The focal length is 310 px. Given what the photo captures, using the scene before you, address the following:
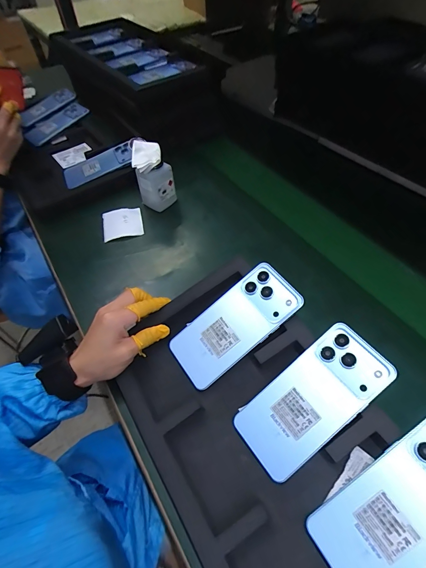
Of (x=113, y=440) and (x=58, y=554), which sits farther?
(x=113, y=440)

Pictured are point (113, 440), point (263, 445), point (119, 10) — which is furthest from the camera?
point (119, 10)

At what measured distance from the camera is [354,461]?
306 millimetres

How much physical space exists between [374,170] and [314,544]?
24.43 inches

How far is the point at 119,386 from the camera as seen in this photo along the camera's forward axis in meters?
0.366

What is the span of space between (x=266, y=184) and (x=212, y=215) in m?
0.203

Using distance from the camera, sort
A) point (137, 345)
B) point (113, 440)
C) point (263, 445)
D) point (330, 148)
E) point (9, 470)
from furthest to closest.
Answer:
point (330, 148) → point (113, 440) → point (137, 345) → point (263, 445) → point (9, 470)

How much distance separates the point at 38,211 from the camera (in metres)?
0.560

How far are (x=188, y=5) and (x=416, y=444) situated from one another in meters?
1.535

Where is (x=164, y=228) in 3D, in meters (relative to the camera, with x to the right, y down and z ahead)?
(-0.091, -0.104, 0.572)

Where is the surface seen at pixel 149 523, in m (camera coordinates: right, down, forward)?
(-0.087, 0.331, 0.423)

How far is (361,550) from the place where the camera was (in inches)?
10.20

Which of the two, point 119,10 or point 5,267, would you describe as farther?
point 119,10

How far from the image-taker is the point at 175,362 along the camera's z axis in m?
0.382

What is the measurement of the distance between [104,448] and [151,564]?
0.549 feet

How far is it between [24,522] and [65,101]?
0.841 meters

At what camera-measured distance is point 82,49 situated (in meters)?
0.712

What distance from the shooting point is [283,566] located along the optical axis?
0.267 metres

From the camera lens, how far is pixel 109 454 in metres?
0.481

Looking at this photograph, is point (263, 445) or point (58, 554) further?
point (263, 445)

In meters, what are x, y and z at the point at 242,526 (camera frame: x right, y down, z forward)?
(0.027, 0.220, 0.278)

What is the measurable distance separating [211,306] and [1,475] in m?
0.254

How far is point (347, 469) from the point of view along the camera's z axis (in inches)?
11.91
